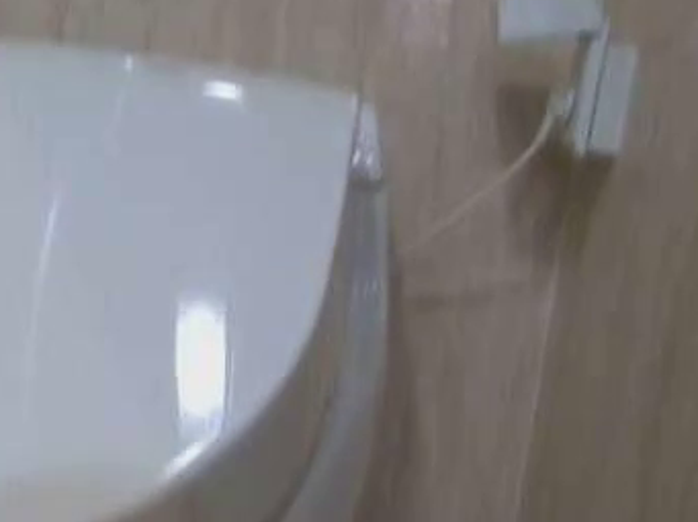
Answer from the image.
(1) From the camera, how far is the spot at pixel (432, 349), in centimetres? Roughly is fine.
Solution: 82 centimetres
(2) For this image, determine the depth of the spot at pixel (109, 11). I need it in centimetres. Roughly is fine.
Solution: 84 centimetres
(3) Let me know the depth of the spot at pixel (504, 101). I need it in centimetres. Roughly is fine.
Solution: 80 centimetres
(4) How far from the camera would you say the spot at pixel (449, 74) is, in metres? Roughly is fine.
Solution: 0.81 metres
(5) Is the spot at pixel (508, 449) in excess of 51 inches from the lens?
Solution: No
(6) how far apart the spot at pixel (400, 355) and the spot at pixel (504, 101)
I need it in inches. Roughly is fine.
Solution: 10 inches
